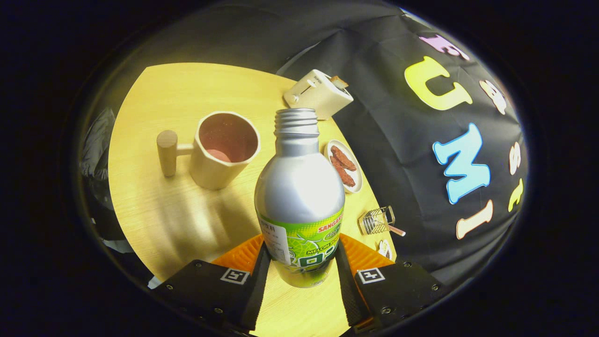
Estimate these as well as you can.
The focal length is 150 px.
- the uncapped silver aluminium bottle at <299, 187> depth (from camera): 3 inches
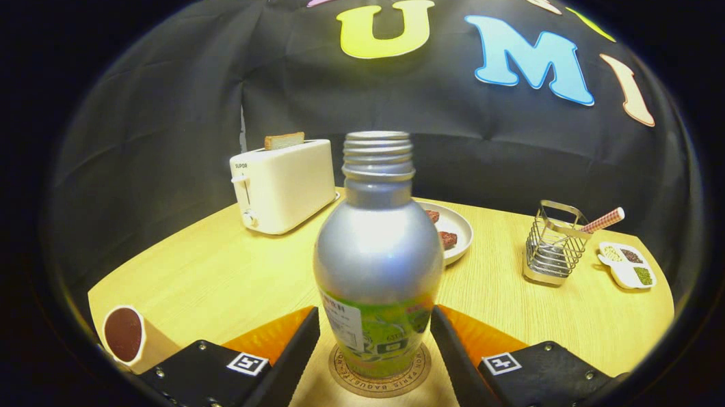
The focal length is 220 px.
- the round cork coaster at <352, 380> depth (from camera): 5 inches
